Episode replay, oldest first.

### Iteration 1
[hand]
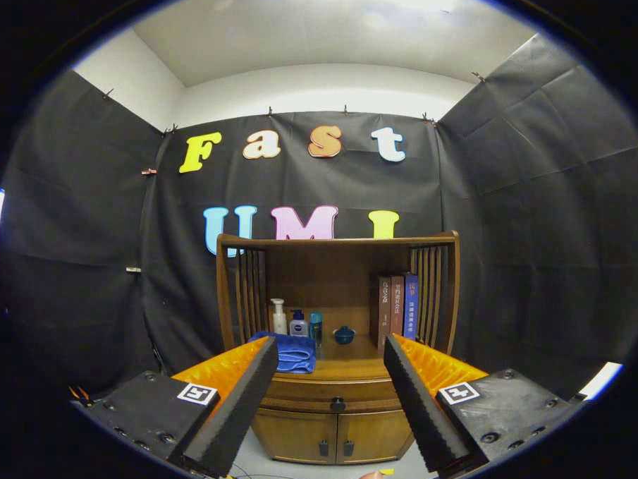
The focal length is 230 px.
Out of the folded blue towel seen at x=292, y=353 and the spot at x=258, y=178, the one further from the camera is the spot at x=258, y=178.

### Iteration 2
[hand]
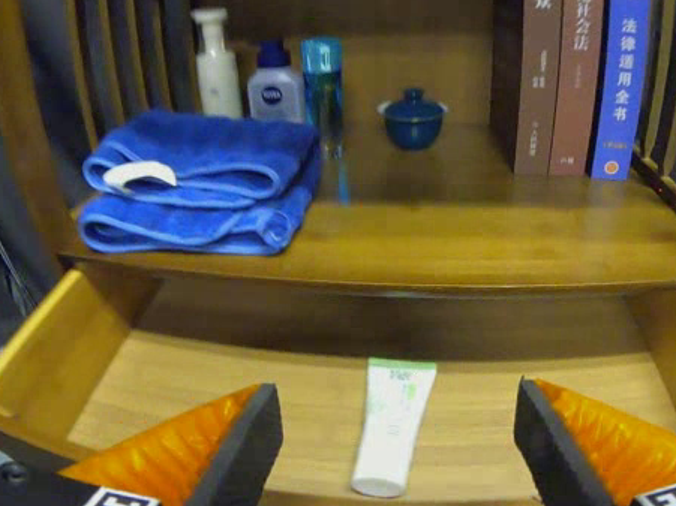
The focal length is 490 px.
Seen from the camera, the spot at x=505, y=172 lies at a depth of 45.9cm.
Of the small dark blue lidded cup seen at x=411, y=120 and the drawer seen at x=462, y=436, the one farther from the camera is the small dark blue lidded cup.

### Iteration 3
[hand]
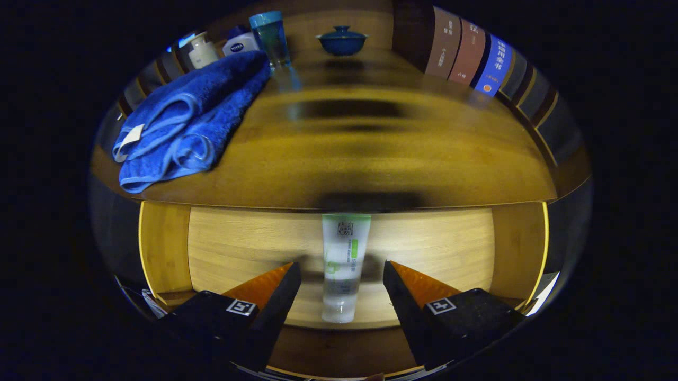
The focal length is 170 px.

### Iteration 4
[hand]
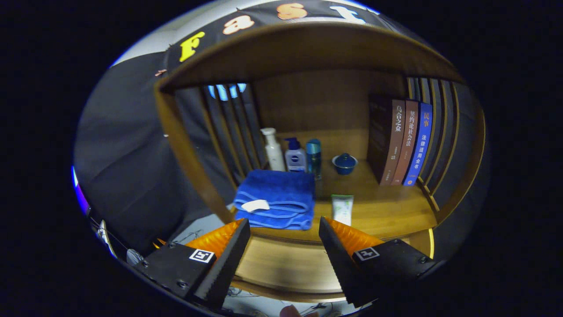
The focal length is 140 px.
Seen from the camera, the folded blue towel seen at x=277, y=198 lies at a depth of 30.6cm.
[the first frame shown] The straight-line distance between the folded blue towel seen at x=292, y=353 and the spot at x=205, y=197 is 114.4cm.
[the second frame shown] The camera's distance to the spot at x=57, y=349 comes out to 34.9cm.
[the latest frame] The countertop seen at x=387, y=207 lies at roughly 27.5cm from the camera.
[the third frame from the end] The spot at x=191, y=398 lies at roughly 38.8cm from the camera.
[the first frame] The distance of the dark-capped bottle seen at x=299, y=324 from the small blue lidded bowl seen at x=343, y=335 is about 15.0cm.
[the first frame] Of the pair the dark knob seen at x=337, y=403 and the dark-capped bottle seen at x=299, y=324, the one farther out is the dark-capped bottle.
